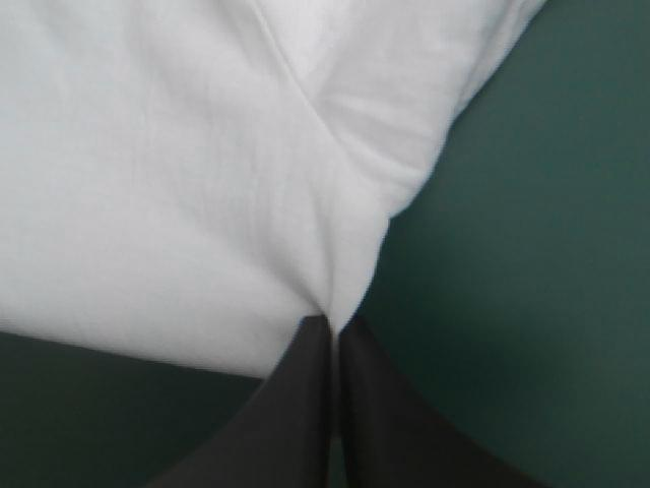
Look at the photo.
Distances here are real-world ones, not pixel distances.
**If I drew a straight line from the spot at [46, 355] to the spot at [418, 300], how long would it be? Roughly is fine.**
5 inches

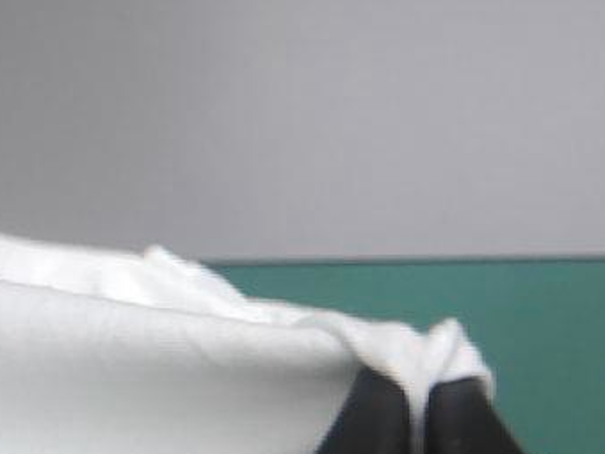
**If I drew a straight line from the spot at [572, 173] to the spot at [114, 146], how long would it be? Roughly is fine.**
10 inches

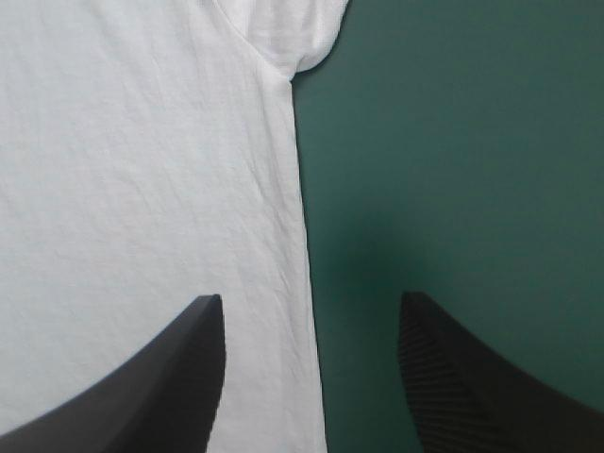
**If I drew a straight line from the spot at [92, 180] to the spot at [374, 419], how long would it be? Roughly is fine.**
9 inches

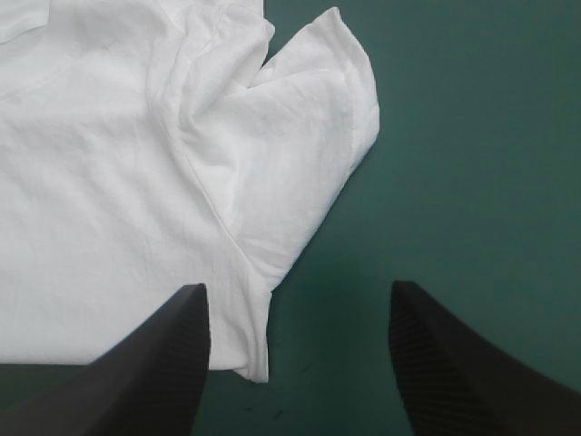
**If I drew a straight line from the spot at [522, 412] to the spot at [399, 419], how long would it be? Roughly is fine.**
9 inches

